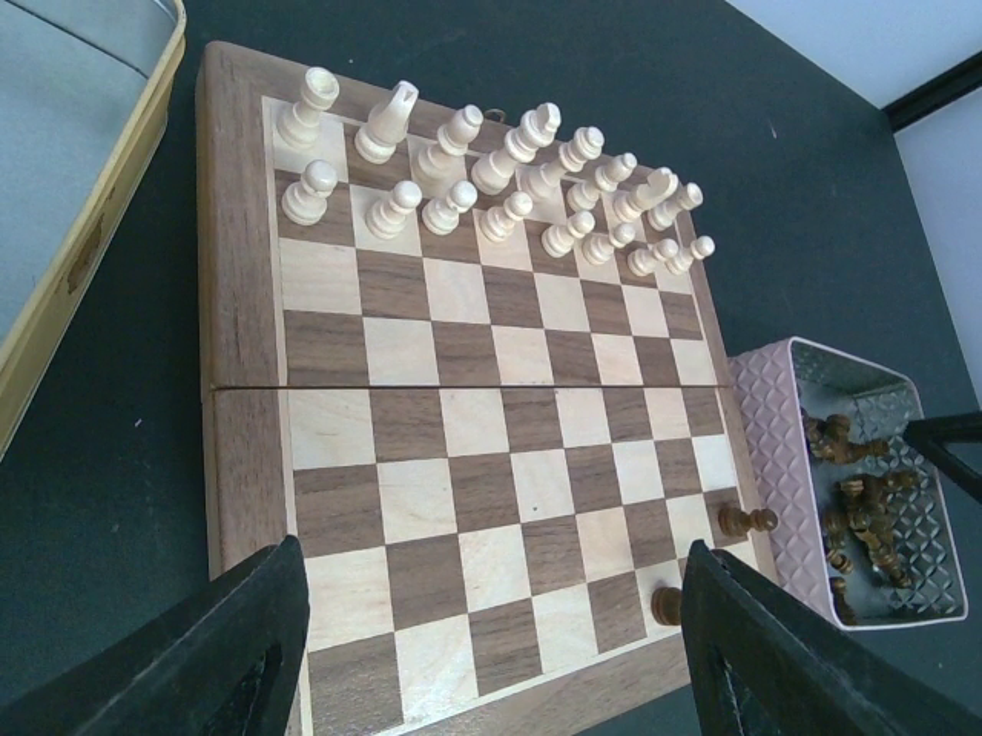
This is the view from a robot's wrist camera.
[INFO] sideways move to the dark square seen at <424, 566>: 1.1 inches to the left
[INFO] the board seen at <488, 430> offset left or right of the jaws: 0.2 inches to the left
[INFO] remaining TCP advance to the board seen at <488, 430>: 5.8 inches
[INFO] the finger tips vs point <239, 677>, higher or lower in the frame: higher
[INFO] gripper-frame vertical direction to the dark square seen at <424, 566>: down
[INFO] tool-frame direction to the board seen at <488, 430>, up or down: down
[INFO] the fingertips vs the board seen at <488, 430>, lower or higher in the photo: lower
